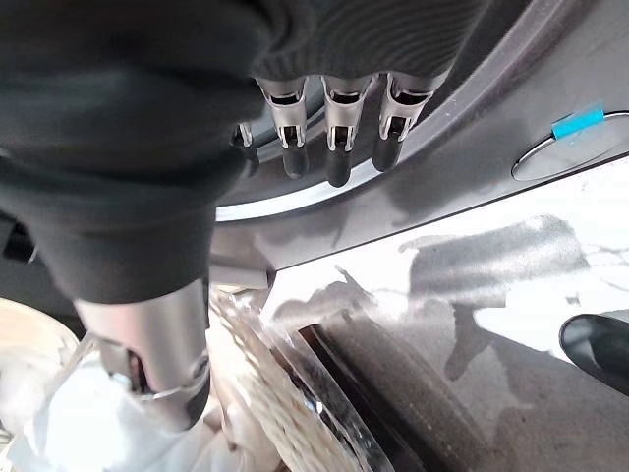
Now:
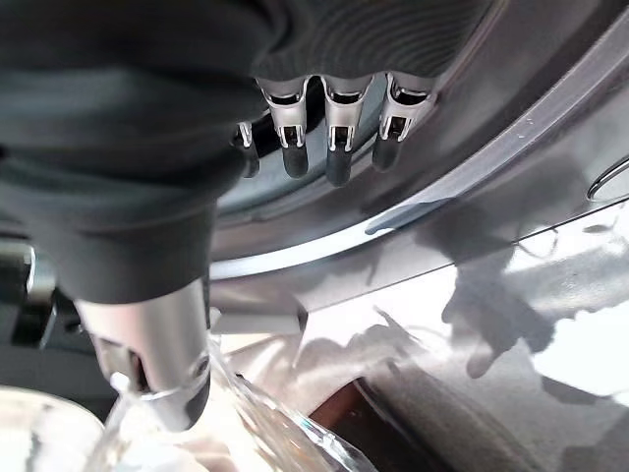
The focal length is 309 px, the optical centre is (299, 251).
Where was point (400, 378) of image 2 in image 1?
[351, 326]
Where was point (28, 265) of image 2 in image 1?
hidden
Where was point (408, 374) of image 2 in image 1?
[358, 323]
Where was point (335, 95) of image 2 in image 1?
on the gripper
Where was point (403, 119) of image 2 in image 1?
on the gripper
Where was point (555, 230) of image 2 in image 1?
[490, 204]
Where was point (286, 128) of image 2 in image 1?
on the gripper
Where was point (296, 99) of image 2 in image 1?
on the gripper
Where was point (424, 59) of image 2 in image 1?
on the gripper
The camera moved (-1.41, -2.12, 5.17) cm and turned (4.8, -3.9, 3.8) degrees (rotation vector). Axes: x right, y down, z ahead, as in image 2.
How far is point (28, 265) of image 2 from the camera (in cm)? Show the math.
Same point in image 1: hidden, so can't triangulate
Estimated depth ~ 22.4 cm
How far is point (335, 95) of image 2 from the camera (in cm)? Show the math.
Same point in image 1: it moves with the camera, so can't triangulate
Estimated depth ~ 12.9 cm
